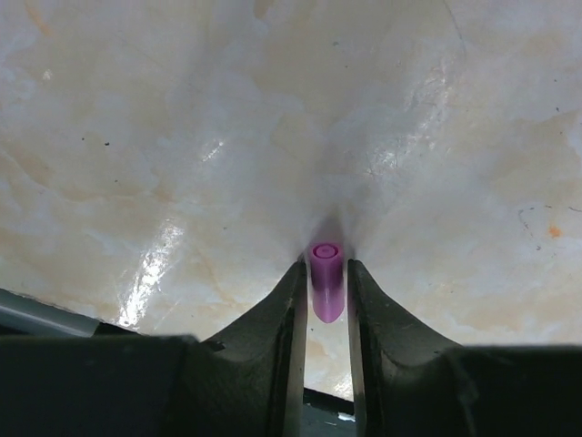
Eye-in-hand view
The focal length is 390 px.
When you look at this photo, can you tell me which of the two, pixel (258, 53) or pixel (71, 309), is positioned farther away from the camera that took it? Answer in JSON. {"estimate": "pixel (71, 309)"}
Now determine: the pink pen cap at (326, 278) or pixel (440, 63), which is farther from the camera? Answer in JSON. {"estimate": "pink pen cap at (326, 278)"}
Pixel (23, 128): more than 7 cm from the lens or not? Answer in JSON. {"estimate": true}
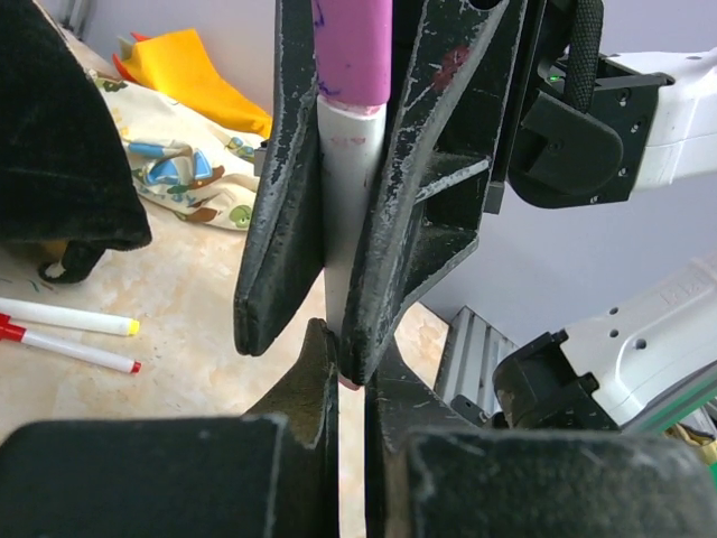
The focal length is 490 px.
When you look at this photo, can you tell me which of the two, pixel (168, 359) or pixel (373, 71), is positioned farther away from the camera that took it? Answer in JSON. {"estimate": "pixel (168, 359)"}
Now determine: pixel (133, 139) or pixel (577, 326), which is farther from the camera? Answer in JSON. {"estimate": "pixel (133, 139)"}
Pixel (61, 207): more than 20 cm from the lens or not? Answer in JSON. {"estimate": true}
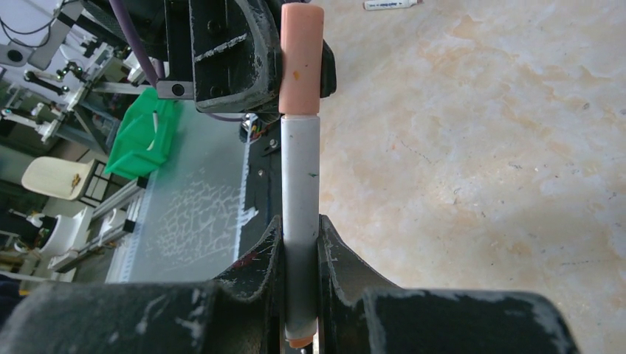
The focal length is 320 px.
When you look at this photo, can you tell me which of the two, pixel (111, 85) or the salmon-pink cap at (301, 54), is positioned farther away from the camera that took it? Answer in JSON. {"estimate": "pixel (111, 85)"}
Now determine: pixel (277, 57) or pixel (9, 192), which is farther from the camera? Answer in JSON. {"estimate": "pixel (9, 192)"}
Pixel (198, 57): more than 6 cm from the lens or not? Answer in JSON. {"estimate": true}
